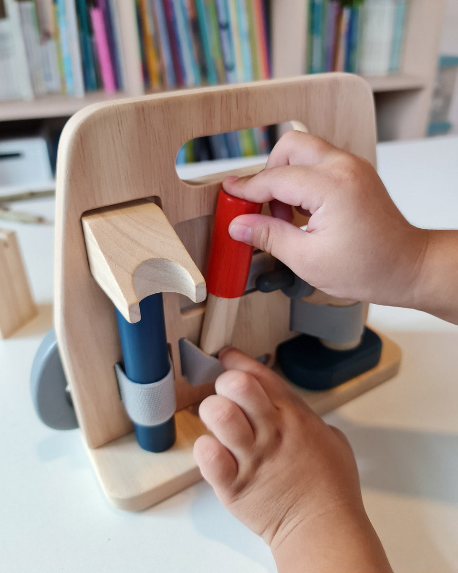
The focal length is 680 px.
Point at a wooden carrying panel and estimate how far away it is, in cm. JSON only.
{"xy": [149, 171], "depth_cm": 35.0}
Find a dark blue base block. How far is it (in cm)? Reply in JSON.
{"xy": [326, 361], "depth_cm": 45.4}
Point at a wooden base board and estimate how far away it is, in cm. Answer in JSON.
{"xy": [179, 466], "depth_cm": 39.8}
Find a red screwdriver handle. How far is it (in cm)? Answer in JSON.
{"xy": [229, 249], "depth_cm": 37.4}
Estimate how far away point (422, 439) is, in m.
0.418
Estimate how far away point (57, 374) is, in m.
0.407
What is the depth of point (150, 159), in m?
0.348
